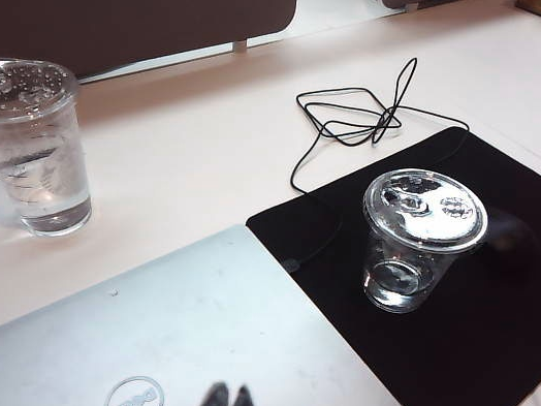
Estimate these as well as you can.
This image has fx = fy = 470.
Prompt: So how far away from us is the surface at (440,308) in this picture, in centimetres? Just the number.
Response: 42.9

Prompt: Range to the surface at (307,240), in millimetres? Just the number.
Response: 480

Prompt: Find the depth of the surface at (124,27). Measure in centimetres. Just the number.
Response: 64.3

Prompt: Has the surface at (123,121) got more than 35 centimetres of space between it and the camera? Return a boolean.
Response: True

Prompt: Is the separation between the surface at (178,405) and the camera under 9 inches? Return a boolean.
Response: False

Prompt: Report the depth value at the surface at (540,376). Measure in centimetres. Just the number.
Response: 38.7

